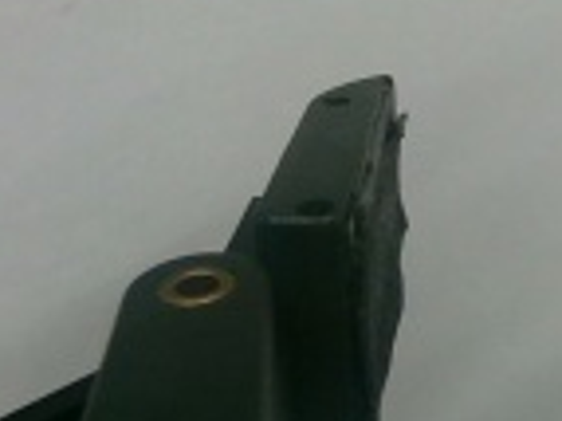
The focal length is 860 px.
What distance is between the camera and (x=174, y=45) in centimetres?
18.8

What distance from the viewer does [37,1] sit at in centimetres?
19.5

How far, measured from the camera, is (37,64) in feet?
0.615

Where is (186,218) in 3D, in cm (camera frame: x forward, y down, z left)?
(17.0, 0.1, 1.7)

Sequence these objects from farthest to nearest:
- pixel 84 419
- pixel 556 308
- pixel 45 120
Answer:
pixel 45 120, pixel 556 308, pixel 84 419

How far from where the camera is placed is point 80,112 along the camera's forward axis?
0.182 m

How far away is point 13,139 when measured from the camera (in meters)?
0.180

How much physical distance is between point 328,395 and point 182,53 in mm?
119

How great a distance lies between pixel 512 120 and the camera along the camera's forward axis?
0.175 meters

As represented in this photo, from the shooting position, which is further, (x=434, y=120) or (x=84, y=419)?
(x=434, y=120)

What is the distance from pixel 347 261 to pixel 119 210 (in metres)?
0.099

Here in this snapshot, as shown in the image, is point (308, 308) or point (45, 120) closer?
point (308, 308)

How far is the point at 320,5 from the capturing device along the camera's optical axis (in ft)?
0.625

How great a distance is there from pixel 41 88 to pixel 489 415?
0.358ft

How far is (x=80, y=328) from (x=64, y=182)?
0.030m

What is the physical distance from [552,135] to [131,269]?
87mm

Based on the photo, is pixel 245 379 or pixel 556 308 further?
pixel 556 308

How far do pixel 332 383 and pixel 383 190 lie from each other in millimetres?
22

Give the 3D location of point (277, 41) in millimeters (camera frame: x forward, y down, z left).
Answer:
(187, -36, 0)

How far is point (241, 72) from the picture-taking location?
0.184m

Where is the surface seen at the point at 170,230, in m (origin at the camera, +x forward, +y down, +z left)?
(0.169, 0.003, 0.019)

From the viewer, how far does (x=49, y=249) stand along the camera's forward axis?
6.65 inches

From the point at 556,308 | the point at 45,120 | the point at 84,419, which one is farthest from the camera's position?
the point at 45,120
